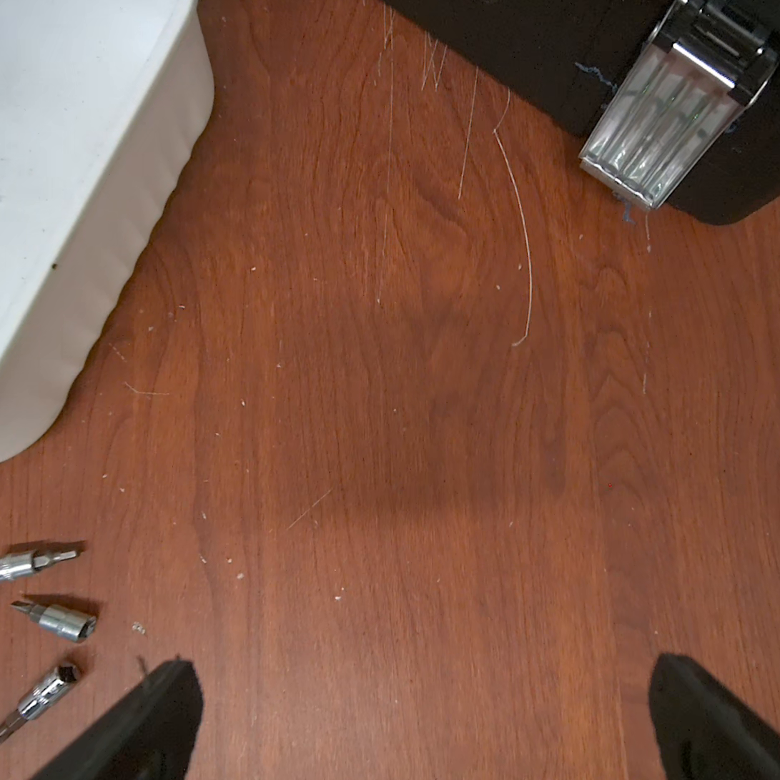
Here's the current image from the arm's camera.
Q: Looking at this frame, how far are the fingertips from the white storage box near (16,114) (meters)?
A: Around 0.309 m to the white storage box near (16,114).
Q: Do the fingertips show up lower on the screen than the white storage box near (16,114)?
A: Yes.
